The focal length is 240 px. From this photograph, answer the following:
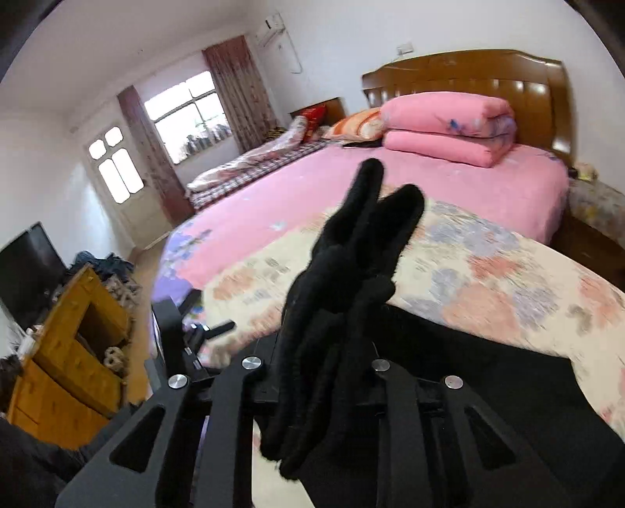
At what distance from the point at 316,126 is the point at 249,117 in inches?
63.25

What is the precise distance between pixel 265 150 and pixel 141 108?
2523 millimetres

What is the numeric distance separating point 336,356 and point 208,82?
4661 mm

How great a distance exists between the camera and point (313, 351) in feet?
0.269

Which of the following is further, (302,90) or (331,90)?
(302,90)

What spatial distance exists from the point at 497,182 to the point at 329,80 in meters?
2.461

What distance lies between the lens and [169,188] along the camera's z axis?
130.34 inches

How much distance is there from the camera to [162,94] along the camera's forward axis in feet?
9.075

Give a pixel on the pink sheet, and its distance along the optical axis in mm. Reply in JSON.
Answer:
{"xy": [313, 195], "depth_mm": 1063}

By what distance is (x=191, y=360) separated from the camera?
237 millimetres

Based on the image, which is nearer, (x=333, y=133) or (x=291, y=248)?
(x=291, y=248)

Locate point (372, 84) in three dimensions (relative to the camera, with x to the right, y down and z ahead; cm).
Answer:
(53.8, -159.8, 172.2)

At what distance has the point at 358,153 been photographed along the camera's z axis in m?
1.402

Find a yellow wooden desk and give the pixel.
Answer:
(66, 352)

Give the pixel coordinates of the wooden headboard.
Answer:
(469, 70)

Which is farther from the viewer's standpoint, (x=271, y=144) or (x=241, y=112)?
(x=241, y=112)

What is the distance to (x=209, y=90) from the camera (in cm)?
311.7

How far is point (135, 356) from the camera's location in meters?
1.511

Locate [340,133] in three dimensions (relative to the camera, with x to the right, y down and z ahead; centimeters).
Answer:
(19.7, -90.9, 156.5)

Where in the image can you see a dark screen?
[27, 270]

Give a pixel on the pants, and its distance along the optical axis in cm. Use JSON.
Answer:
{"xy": [482, 371], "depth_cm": 20.6}

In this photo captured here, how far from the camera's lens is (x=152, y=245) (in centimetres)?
355.4
